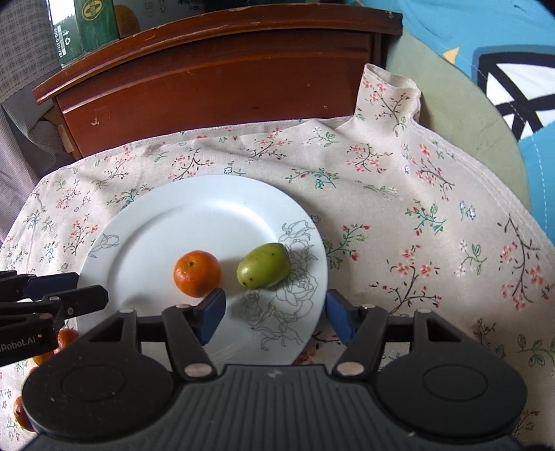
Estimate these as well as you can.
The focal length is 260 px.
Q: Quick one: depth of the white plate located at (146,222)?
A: 21.9 cm
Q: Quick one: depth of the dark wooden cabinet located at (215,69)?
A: 24.7 cm
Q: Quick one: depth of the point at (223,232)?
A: 20.9 cm
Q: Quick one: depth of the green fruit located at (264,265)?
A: 16.0 cm
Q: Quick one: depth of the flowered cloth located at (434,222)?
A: 19.9 cm
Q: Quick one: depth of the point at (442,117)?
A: 16.7 cm
